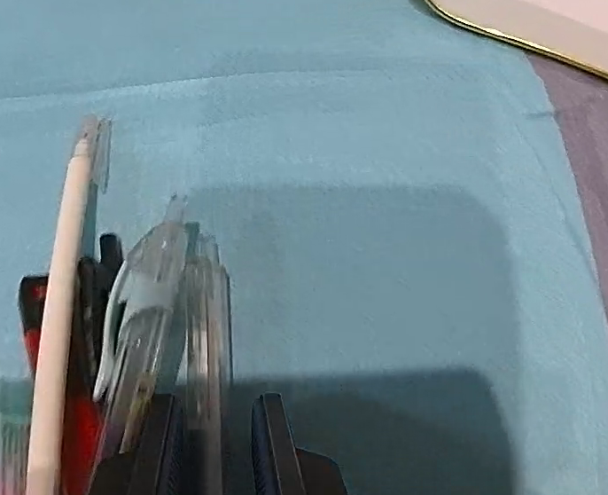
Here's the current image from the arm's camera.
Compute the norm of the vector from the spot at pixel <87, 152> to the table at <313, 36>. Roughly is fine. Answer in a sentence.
The real-world distance between the spot at pixel <87, 152> and the table at <313, 36> is approximately 9 cm.
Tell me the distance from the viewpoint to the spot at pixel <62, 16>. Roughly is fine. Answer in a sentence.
Judging by eye, the spot at pixel <62, 16> is 20 cm from the camera.
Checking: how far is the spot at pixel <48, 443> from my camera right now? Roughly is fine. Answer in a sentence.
The spot at pixel <48, 443> has a depth from the camera of 11 cm.
